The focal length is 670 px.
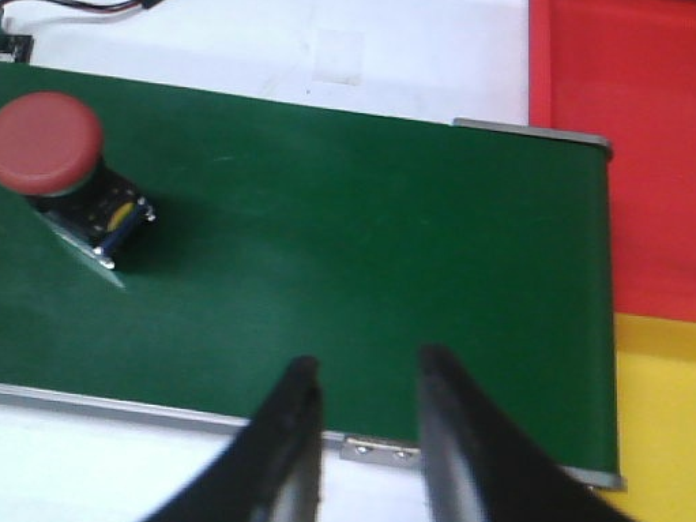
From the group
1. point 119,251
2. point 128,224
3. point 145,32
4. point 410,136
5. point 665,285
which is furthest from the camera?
point 145,32

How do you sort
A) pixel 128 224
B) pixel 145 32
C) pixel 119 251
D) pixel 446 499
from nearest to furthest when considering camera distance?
pixel 446 499 < pixel 128 224 < pixel 119 251 < pixel 145 32

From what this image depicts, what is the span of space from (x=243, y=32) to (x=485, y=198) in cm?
20.2

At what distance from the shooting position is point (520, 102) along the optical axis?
0.406 m

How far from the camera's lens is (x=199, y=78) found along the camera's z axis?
398 mm

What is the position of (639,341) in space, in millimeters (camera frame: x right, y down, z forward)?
(149, 41, 345)

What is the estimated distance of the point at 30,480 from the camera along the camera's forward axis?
326 millimetres

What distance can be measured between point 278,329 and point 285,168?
0.248 feet

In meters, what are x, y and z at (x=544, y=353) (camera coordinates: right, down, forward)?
(0.083, 0.039, 0.285)

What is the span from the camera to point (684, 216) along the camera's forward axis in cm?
38.5

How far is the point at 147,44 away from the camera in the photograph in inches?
16.02

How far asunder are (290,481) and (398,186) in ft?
0.786

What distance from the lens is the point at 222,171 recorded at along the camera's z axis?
307mm

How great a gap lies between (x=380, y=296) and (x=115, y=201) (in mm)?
115

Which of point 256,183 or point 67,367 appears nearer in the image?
point 67,367

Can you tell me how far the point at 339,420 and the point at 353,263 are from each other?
0.218ft

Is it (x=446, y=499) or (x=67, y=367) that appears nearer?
(x=446, y=499)

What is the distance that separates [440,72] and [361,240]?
16.3 centimetres

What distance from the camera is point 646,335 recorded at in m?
0.341

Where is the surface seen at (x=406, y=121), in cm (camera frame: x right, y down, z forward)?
(2.8, -6.7, 32.0)

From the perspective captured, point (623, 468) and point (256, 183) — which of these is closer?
point (256, 183)

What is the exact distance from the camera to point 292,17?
0.420 meters

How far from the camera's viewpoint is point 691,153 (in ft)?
1.319
